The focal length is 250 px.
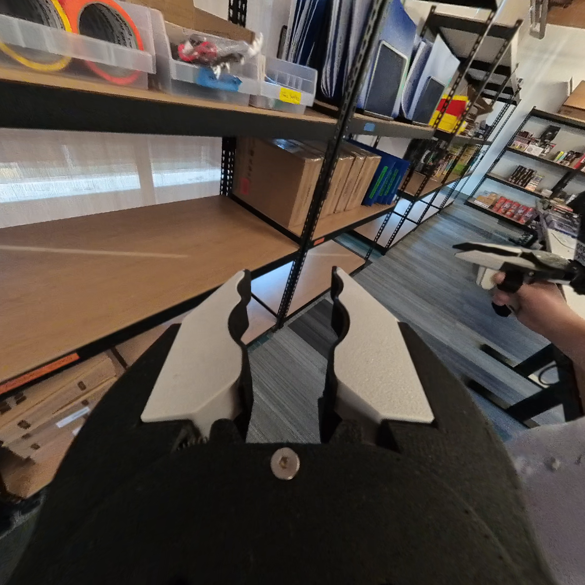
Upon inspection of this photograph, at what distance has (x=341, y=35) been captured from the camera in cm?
84.1

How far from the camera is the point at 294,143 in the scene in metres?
1.164

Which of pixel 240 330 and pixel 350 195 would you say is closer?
pixel 240 330

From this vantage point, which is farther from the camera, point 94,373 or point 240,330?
point 94,373

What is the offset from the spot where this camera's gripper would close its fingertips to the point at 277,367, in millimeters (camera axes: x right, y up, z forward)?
(-85, -443, 1247)

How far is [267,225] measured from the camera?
1.258 metres

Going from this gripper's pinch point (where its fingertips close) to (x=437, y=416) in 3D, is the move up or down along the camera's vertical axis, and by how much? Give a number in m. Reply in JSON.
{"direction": "down", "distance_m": 0.046}

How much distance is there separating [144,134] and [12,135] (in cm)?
37.9

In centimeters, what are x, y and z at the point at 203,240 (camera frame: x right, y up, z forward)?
(-37.8, 22.1, 103.8)

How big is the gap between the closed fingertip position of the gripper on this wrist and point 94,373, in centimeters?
84.9

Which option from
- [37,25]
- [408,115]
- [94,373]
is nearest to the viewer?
[37,25]

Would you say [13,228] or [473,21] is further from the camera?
[473,21]

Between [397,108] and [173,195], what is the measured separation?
111.5 cm

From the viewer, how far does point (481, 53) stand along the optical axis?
2.213 metres

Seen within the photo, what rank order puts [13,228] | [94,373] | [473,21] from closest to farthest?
1. [94,373]
2. [13,228]
3. [473,21]

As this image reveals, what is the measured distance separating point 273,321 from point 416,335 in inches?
57.51

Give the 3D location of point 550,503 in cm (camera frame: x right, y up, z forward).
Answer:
(33.1, -27.1, 31.5)

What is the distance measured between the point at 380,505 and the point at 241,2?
147.1 cm

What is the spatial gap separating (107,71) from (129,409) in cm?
54.7

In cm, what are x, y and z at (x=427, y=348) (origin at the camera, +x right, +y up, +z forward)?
(4.5, -1.9, 8.2)

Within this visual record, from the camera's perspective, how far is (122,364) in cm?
96.8

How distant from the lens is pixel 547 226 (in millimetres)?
2368

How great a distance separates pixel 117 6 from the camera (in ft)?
1.169

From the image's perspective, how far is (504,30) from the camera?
1.618m

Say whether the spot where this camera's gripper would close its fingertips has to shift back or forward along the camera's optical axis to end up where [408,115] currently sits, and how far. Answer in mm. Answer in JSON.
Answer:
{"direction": "forward", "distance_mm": 1078}

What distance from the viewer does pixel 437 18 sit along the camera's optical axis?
1.773 m

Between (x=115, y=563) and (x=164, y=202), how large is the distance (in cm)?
136.7
